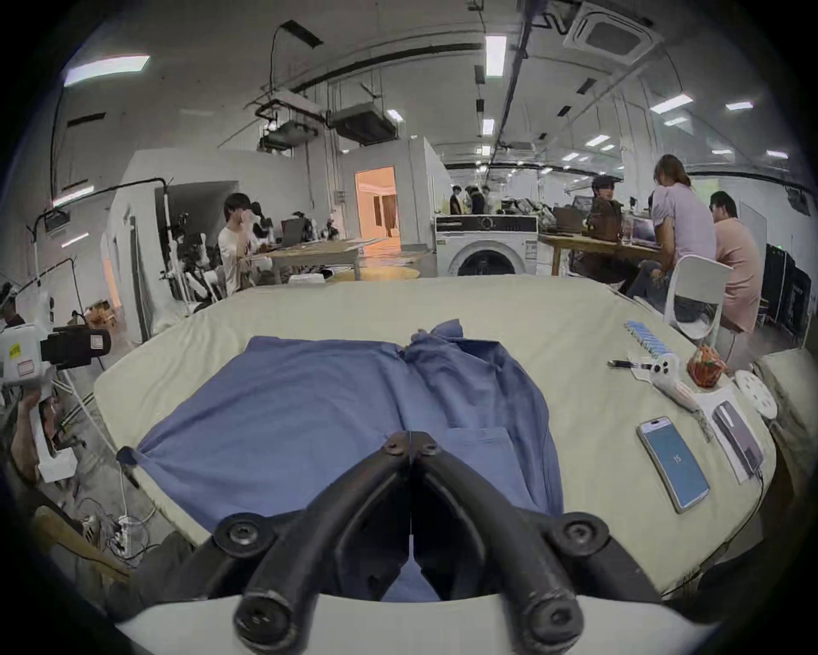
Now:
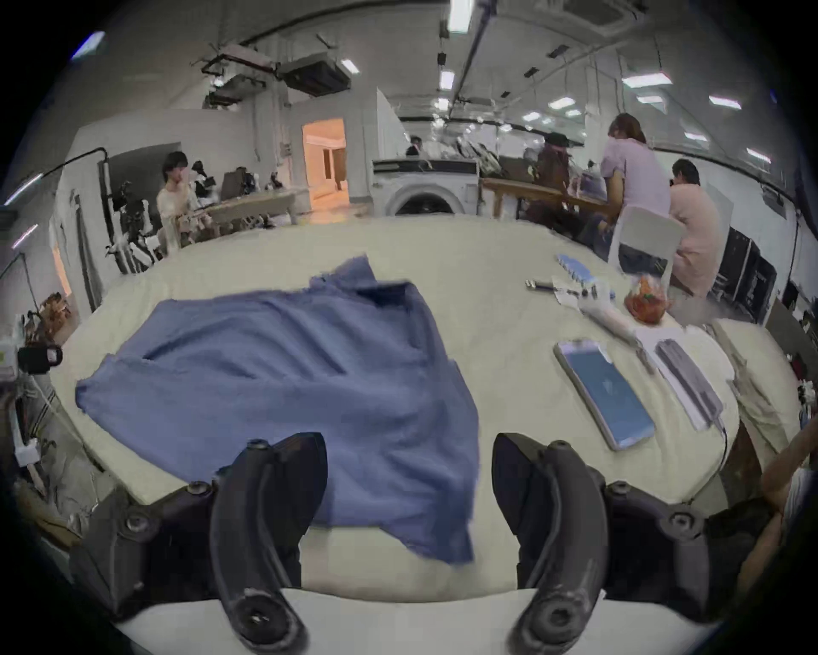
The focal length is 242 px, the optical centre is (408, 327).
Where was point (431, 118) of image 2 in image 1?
[474, 164]
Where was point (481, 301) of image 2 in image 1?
[573, 384]
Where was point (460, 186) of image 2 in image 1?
[520, 242]
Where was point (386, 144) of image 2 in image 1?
[434, 193]
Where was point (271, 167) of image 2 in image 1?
[326, 214]
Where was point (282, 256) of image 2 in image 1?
[362, 320]
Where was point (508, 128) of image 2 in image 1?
[547, 170]
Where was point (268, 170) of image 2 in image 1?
[324, 217]
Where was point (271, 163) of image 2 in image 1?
[326, 209]
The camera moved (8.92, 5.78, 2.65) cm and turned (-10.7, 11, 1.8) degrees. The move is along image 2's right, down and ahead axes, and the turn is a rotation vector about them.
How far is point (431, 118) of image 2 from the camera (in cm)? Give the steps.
Match in image 1: (474, 164)
Lens distortion: too large to triangulate
Estimated depth ≈ 539.3 cm
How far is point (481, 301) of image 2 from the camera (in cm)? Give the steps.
Match in image 1: (573, 384)
Lens distortion: too large to triangulate
Estimated depth ≈ 35.6 cm
